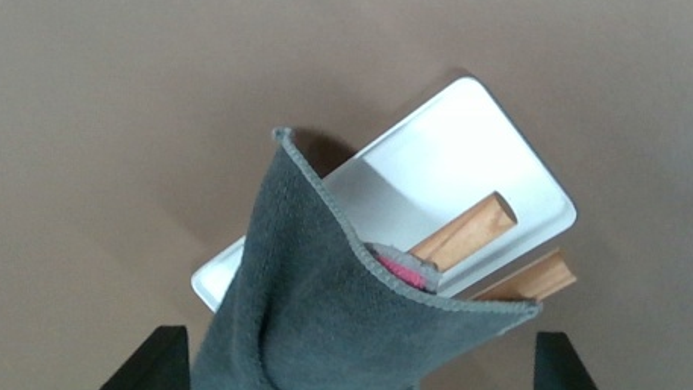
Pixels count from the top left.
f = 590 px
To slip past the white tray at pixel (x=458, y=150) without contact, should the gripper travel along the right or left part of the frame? left
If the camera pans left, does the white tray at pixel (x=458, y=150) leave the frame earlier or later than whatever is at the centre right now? earlier
